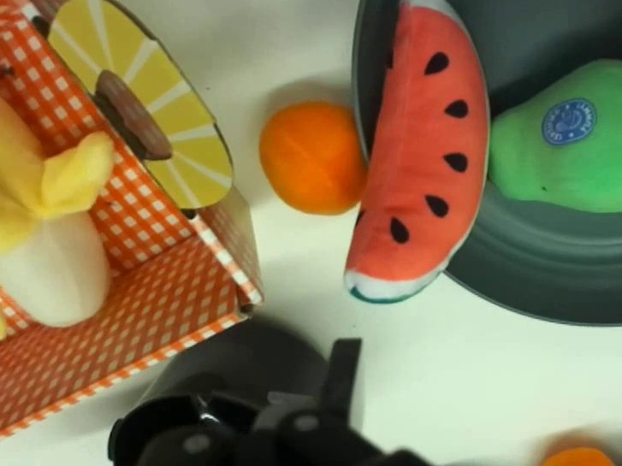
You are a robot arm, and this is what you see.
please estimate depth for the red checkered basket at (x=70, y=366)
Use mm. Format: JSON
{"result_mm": 311}

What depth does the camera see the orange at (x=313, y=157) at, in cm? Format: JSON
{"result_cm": 29.3}

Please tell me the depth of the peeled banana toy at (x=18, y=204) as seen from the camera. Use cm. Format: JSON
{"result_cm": 29.2}

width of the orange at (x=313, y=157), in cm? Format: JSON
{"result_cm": 4.8}

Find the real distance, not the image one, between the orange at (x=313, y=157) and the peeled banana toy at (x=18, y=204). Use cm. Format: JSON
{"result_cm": 13.9}

